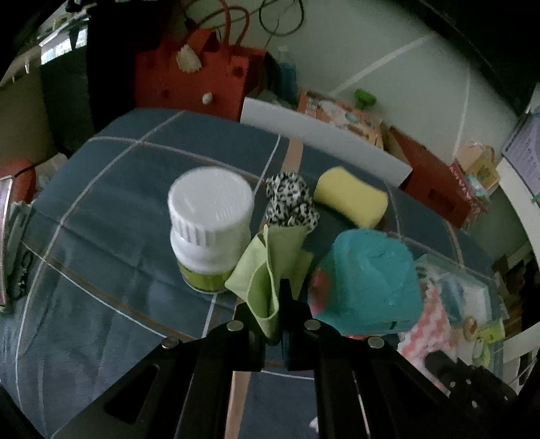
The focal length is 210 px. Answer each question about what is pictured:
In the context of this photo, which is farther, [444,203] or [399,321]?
[444,203]

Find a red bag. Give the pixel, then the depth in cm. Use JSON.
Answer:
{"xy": [192, 71], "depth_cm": 31.8}

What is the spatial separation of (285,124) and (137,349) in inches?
16.81

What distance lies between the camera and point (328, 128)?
36.8 cm

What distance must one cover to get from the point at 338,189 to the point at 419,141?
0.646 m

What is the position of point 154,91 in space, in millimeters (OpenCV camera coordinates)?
(-267, -330, 347)

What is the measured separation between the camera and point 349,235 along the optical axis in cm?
14.6

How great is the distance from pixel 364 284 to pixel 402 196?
34.1 centimetres

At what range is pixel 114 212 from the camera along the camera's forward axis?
0.183 meters

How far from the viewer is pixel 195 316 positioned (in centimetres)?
16.1

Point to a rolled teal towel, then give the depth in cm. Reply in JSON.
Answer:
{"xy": [371, 277], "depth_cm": 12.6}

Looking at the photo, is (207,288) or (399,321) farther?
(207,288)

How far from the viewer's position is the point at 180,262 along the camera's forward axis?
0.135 metres

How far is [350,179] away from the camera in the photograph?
26.9 cm

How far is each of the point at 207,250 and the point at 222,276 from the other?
31mm

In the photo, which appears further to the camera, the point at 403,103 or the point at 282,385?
the point at 403,103

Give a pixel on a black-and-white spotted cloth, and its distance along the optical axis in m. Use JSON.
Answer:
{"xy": [290, 203], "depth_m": 0.221}

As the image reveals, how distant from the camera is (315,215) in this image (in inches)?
8.91

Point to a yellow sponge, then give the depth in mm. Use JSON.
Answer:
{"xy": [351, 199], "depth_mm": 243}

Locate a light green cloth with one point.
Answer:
[270,270]

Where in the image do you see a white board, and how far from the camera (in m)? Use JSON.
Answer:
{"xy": [324, 138], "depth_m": 0.382}

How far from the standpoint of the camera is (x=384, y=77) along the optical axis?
449 mm

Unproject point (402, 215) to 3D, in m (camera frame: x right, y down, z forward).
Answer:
(0.243, -0.031, 0.323)
